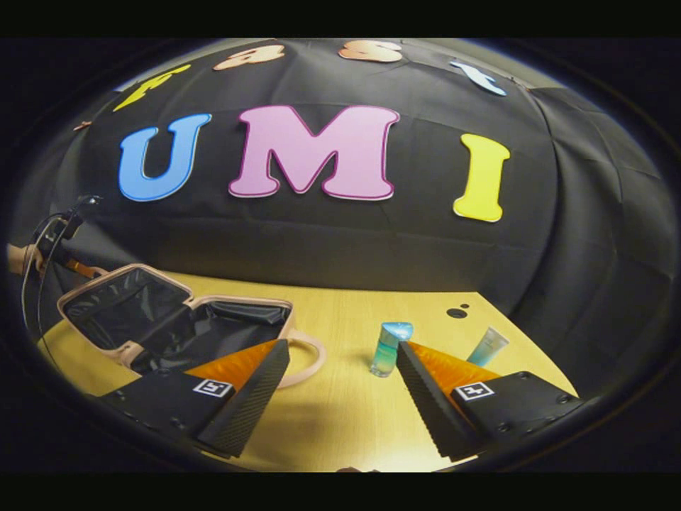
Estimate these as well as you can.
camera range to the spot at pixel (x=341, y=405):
0.22 metres
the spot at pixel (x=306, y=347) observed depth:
0.34 metres
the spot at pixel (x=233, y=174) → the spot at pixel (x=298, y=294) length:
0.39 metres
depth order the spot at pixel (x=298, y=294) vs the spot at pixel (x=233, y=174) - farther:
The spot at pixel (x=298, y=294)
